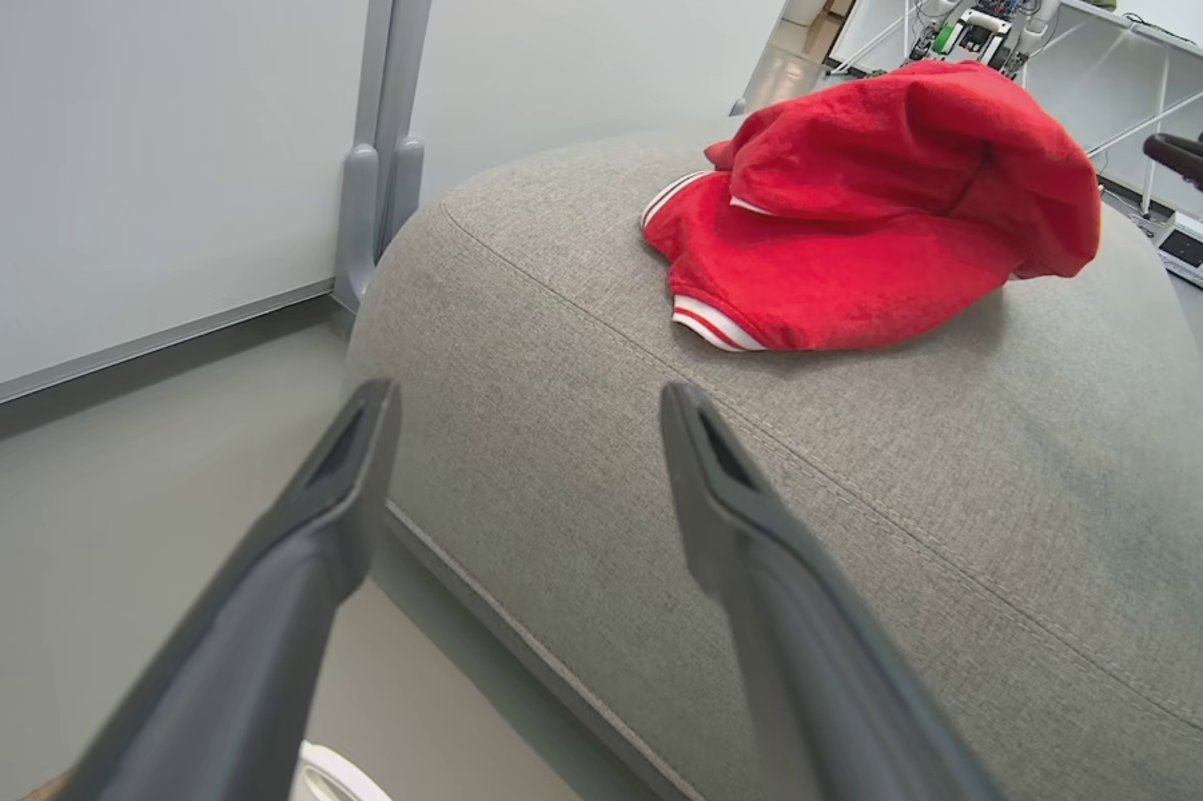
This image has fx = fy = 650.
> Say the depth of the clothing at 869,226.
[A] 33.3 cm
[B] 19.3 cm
A
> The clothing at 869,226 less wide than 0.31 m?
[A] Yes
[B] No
A
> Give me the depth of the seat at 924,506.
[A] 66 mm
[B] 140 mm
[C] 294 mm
C
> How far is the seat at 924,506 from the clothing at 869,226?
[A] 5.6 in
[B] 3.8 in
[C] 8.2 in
A
